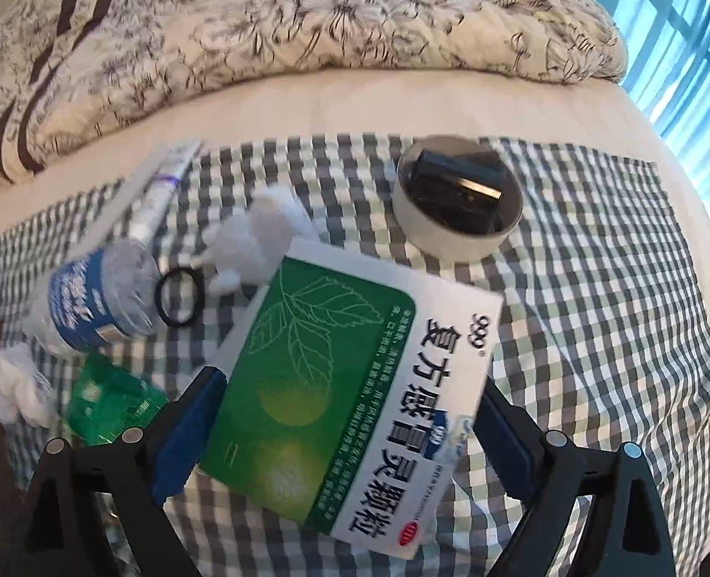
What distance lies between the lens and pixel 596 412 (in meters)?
0.14

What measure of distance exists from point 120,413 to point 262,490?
0.394 feet

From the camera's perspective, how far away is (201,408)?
0.266 feet

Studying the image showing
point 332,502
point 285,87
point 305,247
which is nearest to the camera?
point 332,502

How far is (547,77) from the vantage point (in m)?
0.26

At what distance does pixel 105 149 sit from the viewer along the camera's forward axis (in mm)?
241

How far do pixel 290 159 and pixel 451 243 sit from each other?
127mm

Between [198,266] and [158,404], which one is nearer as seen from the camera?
[158,404]

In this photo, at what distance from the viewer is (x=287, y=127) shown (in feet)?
0.78

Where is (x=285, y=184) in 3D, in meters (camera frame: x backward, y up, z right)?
(-0.203, 0.072, -0.047)

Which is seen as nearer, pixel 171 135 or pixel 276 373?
pixel 276 373

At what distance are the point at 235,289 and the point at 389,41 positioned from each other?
0.27 meters

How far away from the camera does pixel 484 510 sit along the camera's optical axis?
0.13 m

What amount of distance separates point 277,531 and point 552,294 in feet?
0.73

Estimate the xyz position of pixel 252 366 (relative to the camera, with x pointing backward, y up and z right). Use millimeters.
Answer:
(-88, -24, -31)

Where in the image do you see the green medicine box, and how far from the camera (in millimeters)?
(346, 401), 82 millimeters

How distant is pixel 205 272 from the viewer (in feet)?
0.59

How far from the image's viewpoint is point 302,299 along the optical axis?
0.09 meters
